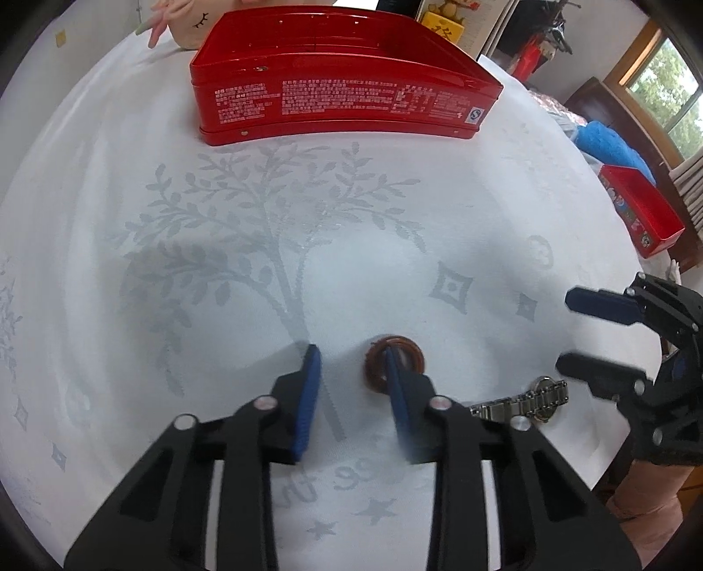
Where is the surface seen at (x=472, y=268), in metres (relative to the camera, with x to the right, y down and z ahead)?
(0.076, -0.013, 0.160)

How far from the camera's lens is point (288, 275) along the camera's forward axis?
136mm

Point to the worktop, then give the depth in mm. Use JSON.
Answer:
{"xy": [440, 211], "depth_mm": 172}

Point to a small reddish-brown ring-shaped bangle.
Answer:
(419,360)

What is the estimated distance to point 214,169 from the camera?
0.152 meters

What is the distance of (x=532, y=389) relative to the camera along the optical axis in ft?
0.440

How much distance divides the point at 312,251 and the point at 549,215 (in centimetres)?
22.8

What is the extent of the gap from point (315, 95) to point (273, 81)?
0.104 feet

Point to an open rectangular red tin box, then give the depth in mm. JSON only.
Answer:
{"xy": [347, 84], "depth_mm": 143}

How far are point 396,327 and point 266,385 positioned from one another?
71 mm

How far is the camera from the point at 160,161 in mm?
147

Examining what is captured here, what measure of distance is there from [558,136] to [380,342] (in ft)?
1.614

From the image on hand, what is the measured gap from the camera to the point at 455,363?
0.447 ft

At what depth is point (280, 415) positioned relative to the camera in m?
0.076

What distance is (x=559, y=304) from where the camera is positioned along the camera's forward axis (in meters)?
0.167

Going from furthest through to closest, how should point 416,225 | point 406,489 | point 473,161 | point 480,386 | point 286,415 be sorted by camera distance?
point 473,161
point 416,225
point 480,386
point 406,489
point 286,415

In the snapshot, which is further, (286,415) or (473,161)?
(473,161)

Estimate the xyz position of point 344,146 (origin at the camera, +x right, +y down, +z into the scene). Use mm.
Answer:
(-6, -103, 178)

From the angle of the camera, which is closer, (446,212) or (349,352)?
(349,352)

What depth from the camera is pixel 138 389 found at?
0.099 metres
